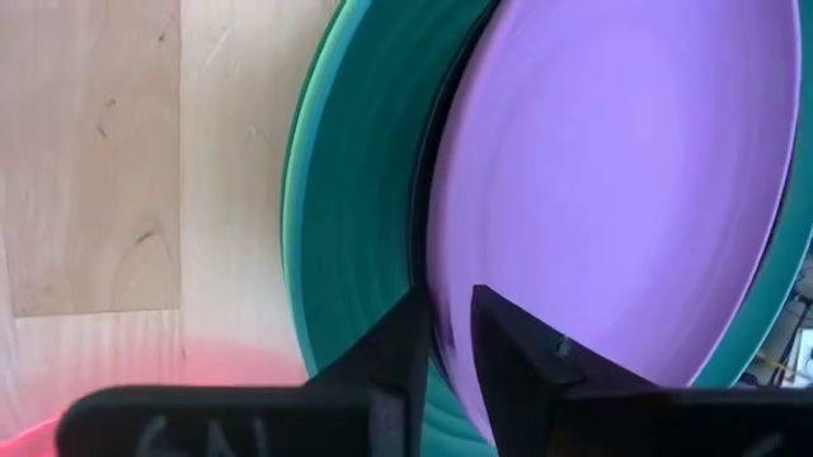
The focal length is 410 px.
**Would swinging the camera left bring the purple plate @ column 611, row 172 closer to the middle of the image?
A. no
B. yes**
A.

**Turning the photo upside down by flipping it top to bottom, on which side would the teal plate @ column 783, row 258 appear, right or left?
A. left
B. right**
B.

**Relative to the teal plate @ column 783, row 258, is the camera's pointing error a leftward one?
A. no
B. yes**
B.

